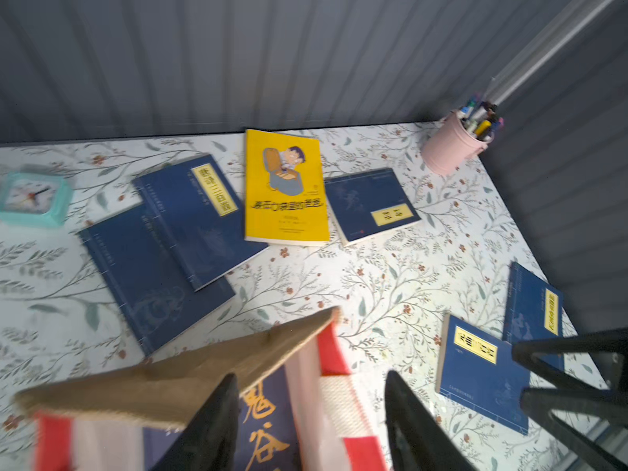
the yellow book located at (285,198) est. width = 5.6 inches
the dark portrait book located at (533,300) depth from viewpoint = 22.4 inches
